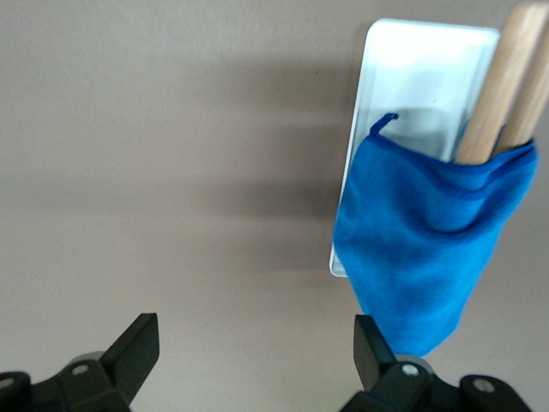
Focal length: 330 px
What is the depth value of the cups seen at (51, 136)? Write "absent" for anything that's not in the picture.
absent
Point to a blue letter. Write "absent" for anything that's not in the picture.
absent
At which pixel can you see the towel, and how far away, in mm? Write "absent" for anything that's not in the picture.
(420, 258), 206 mm
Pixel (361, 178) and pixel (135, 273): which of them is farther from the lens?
Pixel (135, 273).
